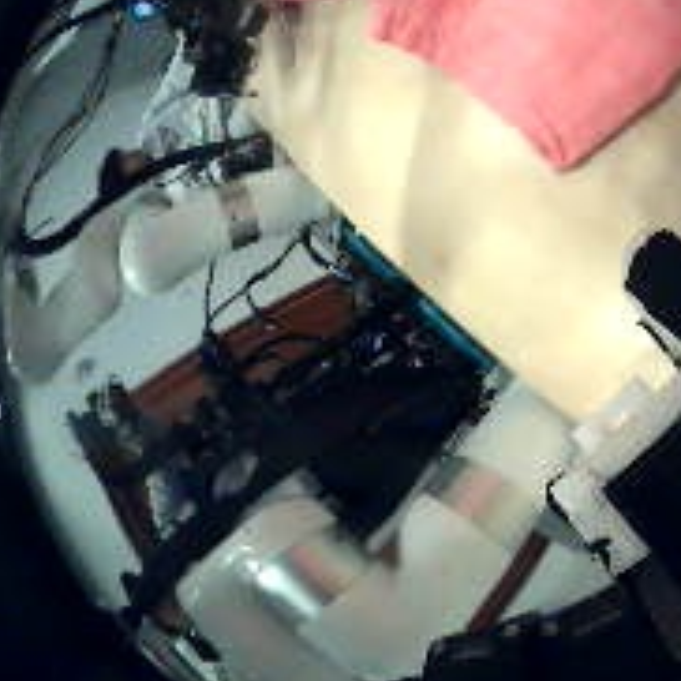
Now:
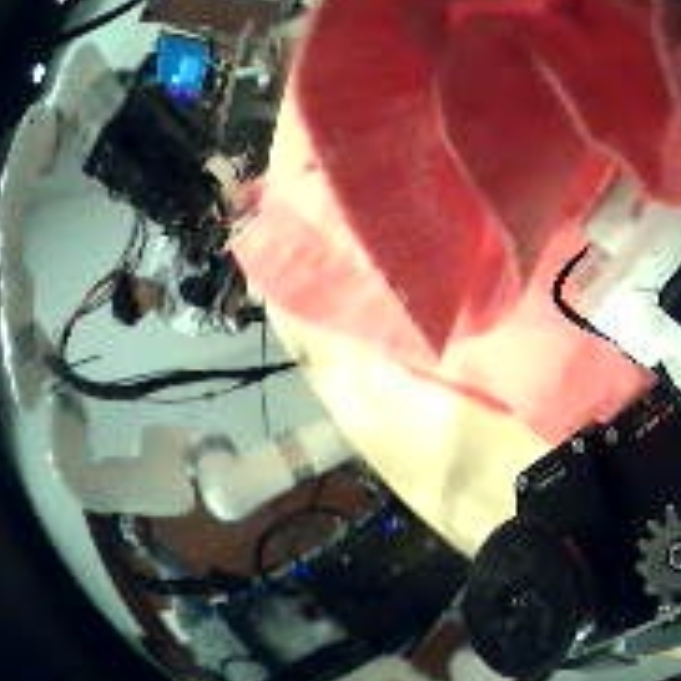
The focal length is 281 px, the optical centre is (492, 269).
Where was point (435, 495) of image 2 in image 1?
[395, 168]
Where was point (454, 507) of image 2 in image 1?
[420, 172]
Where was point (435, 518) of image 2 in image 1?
[397, 230]
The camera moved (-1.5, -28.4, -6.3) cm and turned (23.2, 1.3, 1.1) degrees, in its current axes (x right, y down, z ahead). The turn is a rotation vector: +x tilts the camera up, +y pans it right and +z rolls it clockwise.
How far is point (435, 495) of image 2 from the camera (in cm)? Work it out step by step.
Match in image 1: (395, 168)
Lens distortion: too large to triangulate
Depth by eye ≈ 30.0 cm
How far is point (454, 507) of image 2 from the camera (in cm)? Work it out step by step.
Match in image 1: (420, 172)
Lens distortion: too large to triangulate
Depth by eye ≈ 28.4 cm
